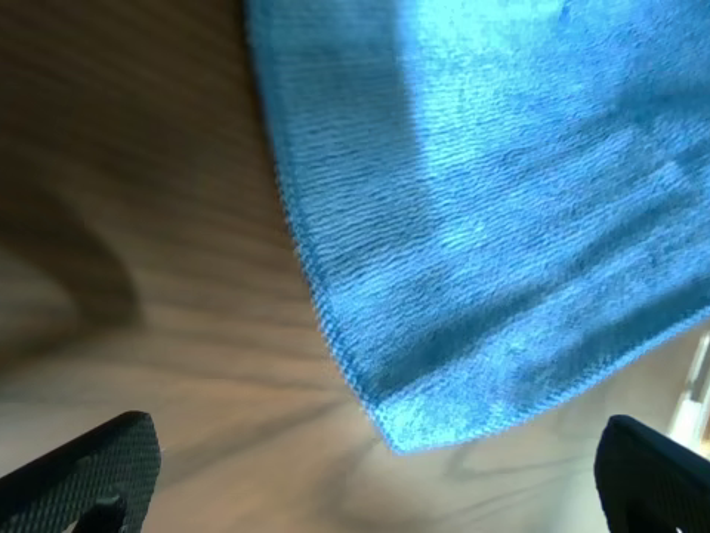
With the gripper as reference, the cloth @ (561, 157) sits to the right.
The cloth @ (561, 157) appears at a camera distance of 18.9 centimeters.
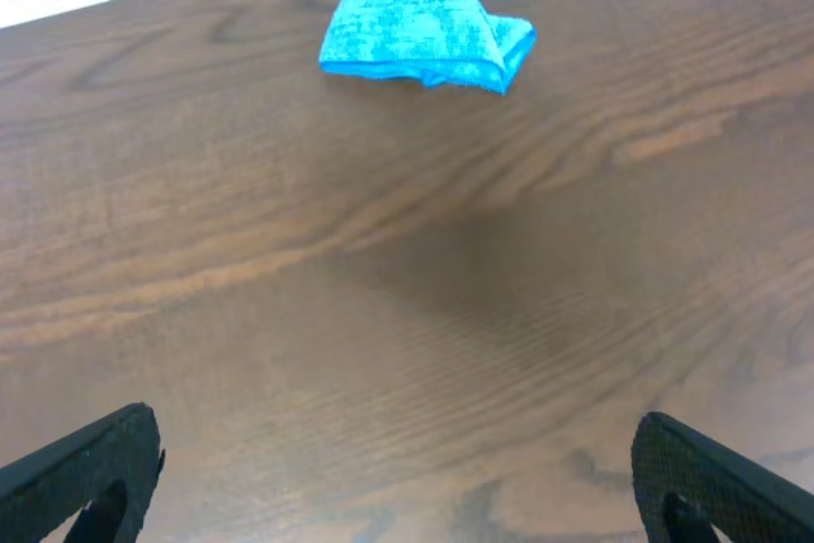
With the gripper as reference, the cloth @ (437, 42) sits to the right.
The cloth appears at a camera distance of 38.9 centimeters.
